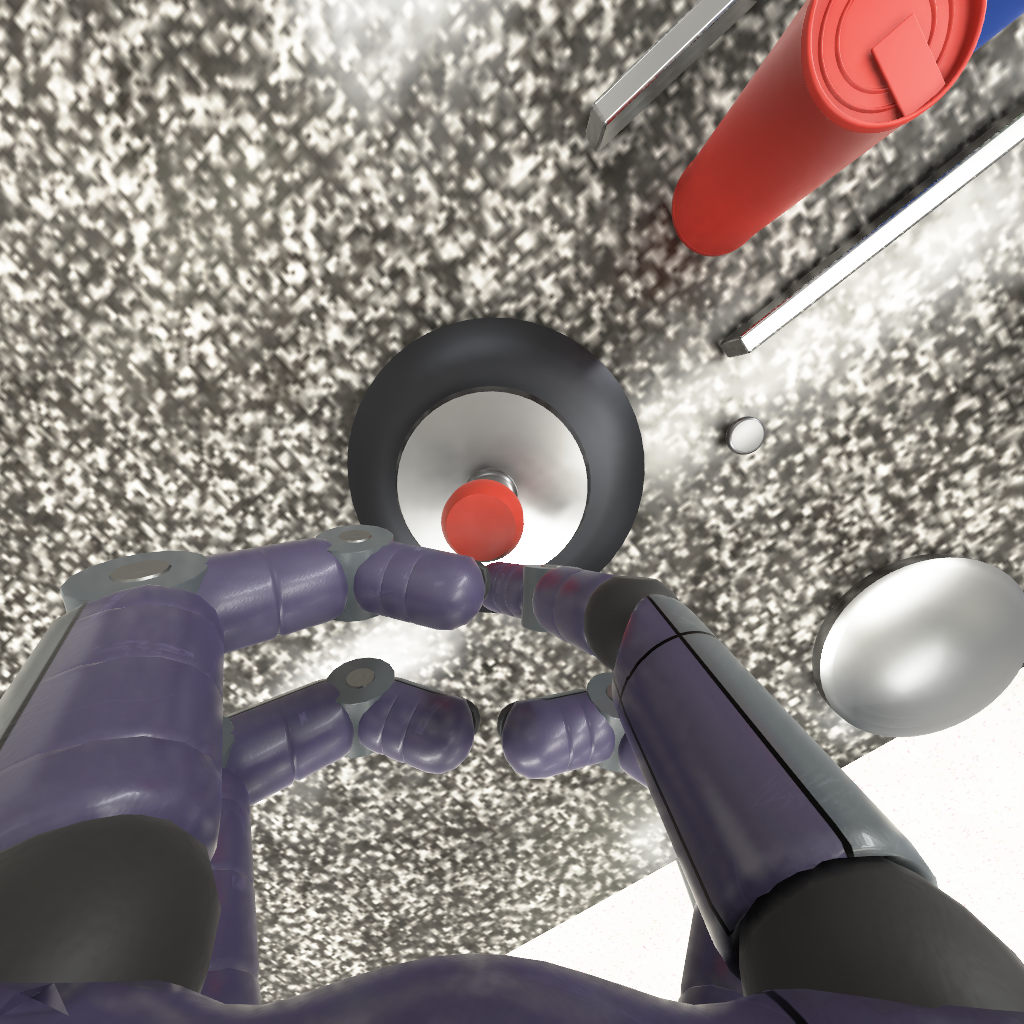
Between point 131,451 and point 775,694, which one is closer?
point 131,451

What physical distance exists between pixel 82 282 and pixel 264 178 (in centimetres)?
13.2

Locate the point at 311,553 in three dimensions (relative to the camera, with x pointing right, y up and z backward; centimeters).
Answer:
(-4.7, -1.0, -9.1)

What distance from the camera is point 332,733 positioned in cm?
10.2

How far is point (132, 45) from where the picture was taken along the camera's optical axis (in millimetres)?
211

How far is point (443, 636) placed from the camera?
0.978ft

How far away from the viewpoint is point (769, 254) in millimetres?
233

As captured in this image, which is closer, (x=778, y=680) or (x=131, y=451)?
(x=131, y=451)

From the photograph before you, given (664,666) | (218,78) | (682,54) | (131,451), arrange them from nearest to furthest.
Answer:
(664,666) < (682,54) < (218,78) < (131,451)

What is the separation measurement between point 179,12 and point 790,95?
30.6cm

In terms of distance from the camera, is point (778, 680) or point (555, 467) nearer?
point (555, 467)

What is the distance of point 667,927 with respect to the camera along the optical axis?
5.479ft

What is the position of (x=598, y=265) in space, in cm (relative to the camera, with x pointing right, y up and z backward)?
(5.2, 14.8, -23.5)

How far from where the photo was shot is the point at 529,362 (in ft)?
0.738

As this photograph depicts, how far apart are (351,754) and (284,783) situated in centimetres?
1.8

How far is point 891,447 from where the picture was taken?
26.0 cm

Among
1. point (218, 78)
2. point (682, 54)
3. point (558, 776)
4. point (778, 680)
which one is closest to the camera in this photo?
point (682, 54)

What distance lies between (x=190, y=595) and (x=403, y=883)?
0.439m

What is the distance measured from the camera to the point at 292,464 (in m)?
0.266

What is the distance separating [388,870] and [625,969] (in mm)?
2273

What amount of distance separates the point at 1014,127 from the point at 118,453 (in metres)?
0.545

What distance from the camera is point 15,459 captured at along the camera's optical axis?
267mm

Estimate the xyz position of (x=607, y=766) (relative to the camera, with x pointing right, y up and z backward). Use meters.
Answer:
(0.028, -0.074, -0.114)
